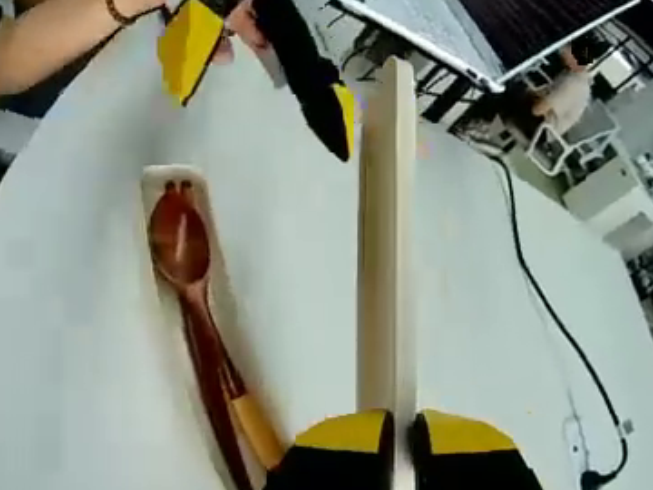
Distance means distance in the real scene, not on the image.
Going straight from the spot at pixel [253, 15] to the spot at pixel [267, 68] covers 40 mm.
Going straight from the spot at pixel [516, 427] to the spot at pixel [283, 282] covers 266 mm.
Going straight from the spot at pixel [534, 311] to the spot at pixel [160, 169] covers 456 mm.
